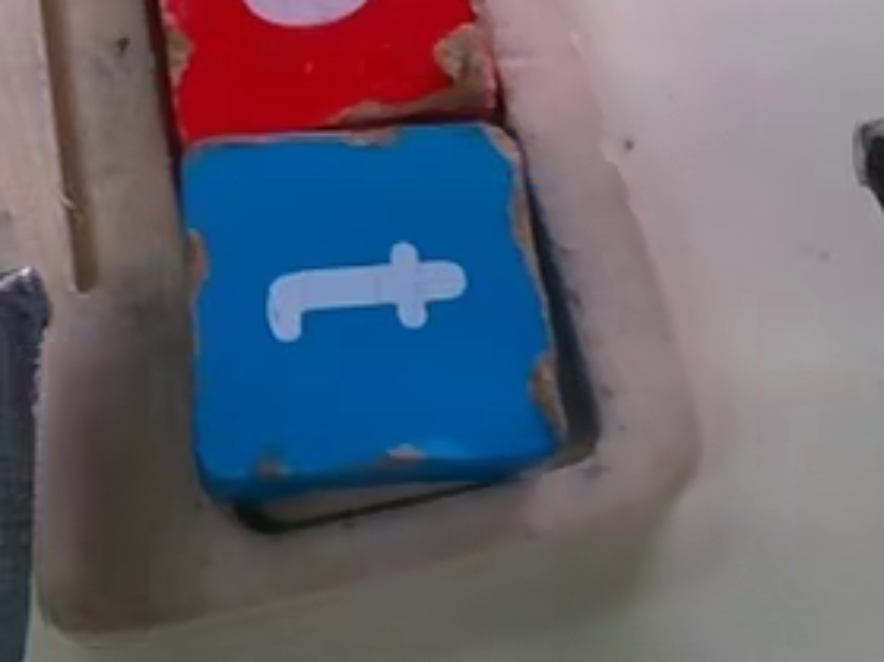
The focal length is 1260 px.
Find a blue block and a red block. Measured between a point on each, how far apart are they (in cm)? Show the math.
Blue block: at (375, 350), depth: about 10.1 cm
Red block: at (321, 7), depth: about 11.6 cm
Difference in the image plane: about 3.0 cm
Depth difference = 11.6 - 10.1 = 1.5 cm
Distance = sqrt(difference in the image plane^2 + depth difference^2) = sqrt(3.0^2 + 1.5^2) = 3.4 cm
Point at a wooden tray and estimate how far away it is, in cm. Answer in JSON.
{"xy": [137, 552], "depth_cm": 10.7}
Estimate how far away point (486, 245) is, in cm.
10.5
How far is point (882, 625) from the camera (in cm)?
10.9
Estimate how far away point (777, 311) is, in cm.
12.0
